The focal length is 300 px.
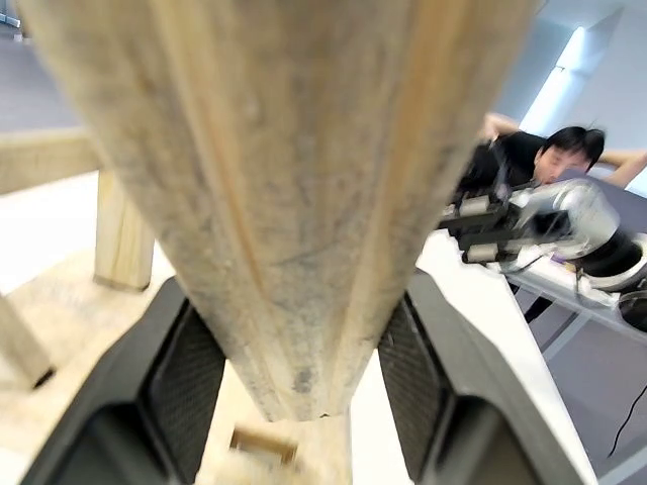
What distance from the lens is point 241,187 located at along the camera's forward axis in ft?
0.133

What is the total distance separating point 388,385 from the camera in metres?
0.076

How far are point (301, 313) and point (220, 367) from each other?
0.031m

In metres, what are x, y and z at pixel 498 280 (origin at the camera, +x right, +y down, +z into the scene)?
(0.335, 0.046, 0.587)

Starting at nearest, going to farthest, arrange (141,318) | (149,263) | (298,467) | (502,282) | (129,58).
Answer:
(129,58), (141,318), (298,467), (149,263), (502,282)

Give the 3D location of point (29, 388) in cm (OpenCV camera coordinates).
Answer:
(-17.2, 7.7, 17.6)

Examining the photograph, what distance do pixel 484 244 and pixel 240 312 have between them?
0.273m

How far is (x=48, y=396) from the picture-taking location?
17.6cm

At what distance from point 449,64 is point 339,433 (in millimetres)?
228

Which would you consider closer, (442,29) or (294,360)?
(442,29)

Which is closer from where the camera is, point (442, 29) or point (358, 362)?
point (442, 29)

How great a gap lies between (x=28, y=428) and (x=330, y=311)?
20.3cm

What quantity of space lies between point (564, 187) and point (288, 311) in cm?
34.1

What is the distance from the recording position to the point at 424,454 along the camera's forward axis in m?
0.061

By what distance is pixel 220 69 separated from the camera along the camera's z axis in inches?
1.19

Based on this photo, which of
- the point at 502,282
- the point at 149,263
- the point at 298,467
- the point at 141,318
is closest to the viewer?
the point at 141,318

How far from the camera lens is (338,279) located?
0.056m

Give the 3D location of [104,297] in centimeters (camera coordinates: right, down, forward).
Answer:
(-18.2, 3.4, 25.4)

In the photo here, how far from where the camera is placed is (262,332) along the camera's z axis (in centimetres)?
6.8

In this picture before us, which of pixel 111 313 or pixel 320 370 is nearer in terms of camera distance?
pixel 320 370

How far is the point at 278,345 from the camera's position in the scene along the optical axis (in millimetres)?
71

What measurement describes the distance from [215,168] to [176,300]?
3.7 centimetres

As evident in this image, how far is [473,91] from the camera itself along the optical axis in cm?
3.5
